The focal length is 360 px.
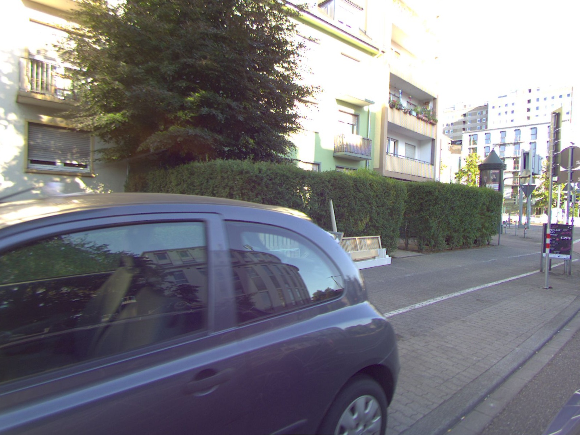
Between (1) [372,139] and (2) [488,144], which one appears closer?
(1) [372,139]

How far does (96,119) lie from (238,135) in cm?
351

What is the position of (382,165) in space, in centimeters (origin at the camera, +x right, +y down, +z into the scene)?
(539, -292, 2072)

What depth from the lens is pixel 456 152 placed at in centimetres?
7833

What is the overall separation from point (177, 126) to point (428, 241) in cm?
878

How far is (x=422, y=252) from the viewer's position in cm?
1182

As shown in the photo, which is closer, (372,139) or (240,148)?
(240,148)

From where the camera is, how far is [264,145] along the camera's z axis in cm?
1010

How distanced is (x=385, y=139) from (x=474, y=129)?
6702 cm

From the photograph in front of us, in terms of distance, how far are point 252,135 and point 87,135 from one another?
14.7 feet

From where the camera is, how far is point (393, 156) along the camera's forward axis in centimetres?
2138

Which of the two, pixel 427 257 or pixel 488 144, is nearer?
pixel 427 257

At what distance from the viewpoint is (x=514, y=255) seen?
11668mm

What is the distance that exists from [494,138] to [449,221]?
72.8 meters

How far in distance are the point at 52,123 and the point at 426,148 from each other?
22.6 meters

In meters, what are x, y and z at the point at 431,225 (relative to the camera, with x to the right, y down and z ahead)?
(4.82, 0.25, 12.13)

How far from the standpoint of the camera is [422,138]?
26.0m

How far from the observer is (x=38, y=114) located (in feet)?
36.5

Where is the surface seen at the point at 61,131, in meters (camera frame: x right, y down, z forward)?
(-7.29, -2.64, 11.62)

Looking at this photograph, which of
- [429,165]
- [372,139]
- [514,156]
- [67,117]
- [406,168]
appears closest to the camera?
[67,117]

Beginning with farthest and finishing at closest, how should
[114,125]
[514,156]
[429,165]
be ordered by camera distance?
[514,156] → [429,165] → [114,125]

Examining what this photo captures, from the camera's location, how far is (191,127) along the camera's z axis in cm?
829

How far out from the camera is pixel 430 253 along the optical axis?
11.6 meters
